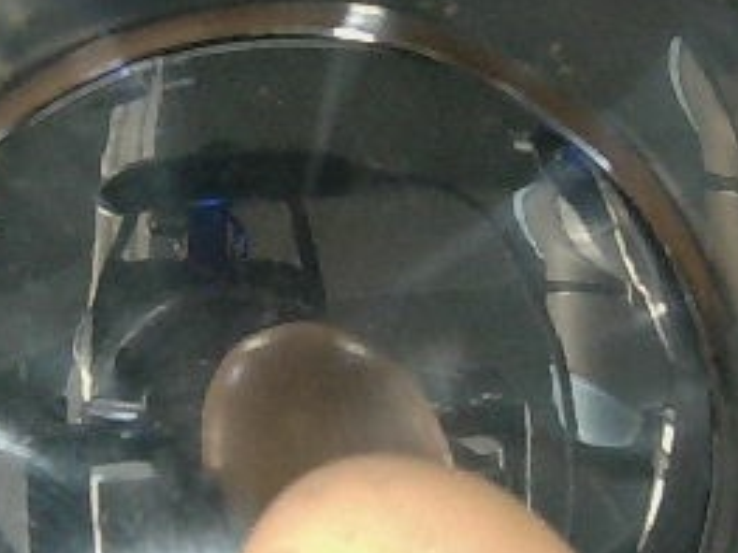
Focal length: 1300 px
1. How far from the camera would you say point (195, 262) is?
19.5 centimetres.
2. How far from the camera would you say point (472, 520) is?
14.0 centimetres.
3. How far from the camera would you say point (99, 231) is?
19.2 centimetres.
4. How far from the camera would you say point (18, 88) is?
18.5 centimetres.
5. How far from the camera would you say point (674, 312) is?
20.3 centimetres.
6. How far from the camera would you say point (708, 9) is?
17.7 centimetres.
